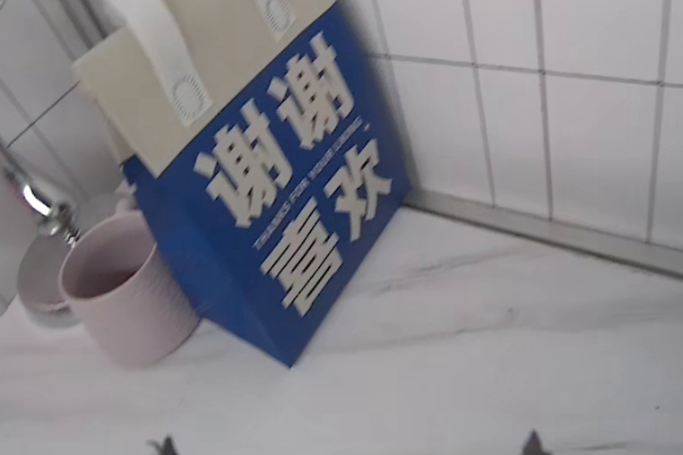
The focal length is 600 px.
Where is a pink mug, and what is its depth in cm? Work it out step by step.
Location: (132, 306)
Opposite edges: (89, 230), (160, 358)
Apparent span = √((160 − 89)² + (358 − 230)²) = 146 px
Physical span ≈ 12.4 cm
Distance from the camera = focal length × physical span ÷ apparent span = 600 × 12.4 ÷ 146 = 51.0 cm
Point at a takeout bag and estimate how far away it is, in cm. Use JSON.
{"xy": [234, 86], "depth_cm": 40.6}
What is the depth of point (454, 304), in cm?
47.8
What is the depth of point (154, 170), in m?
0.368
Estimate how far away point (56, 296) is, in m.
0.586
